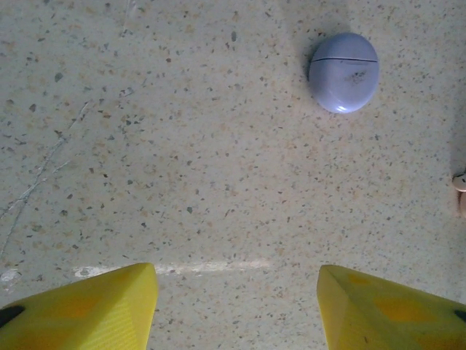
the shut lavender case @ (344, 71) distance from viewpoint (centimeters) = 17.3
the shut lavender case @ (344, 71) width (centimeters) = 4.7
